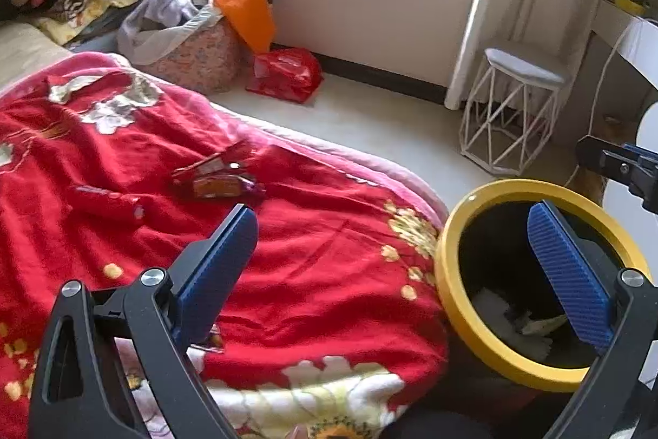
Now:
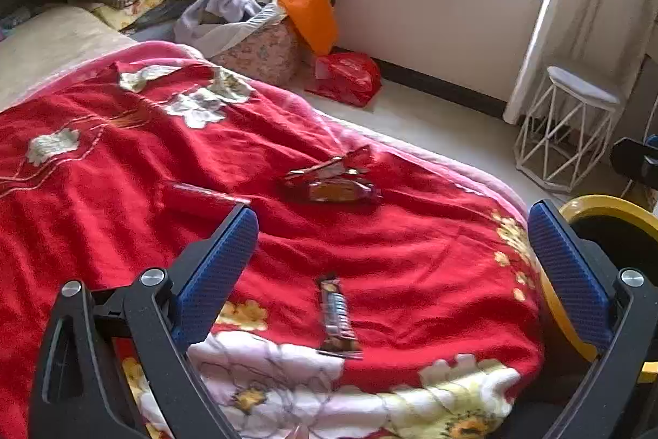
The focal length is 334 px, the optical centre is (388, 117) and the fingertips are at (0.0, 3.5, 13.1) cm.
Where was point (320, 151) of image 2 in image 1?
[206, 148]
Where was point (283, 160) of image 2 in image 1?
[174, 158]
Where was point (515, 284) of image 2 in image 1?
[405, 281]
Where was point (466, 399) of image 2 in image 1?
[331, 405]
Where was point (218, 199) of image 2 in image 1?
[113, 198]
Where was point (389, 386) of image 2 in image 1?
[256, 383]
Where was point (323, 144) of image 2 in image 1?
[212, 141]
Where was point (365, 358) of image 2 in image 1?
[230, 353]
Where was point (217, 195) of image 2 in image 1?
[113, 194]
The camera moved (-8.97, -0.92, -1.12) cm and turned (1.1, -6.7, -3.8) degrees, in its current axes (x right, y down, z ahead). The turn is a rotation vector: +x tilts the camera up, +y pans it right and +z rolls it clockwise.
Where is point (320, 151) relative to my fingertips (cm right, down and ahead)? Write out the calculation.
In image 1: (206, 148)
Lens distortion: too large to triangulate
Estimated depth ≈ 37.6 cm
Right of the camera ≈ -7.8 cm
Down from the camera ≈ 3.9 cm
Offset = (right, down, depth) - fingertips = (-7.8, 3.9, 37.6) - (0.0, 3.5, 13.1) = (-7.8, 0.4, 24.5) cm
Between the fingers? no
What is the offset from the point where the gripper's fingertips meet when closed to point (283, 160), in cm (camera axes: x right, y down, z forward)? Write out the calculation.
In image 1: (174, 158)
Lens distortion: too large to triangulate
Estimated depth ≈ 35.6 cm
Right of the camera ≈ -11.7 cm
Down from the camera ≈ 4.7 cm
Offset = (right, down, depth) - fingertips = (-11.7, 4.7, 35.6) - (0.0, 3.5, 13.1) = (-11.7, 1.2, 22.5) cm
Between the fingers? no
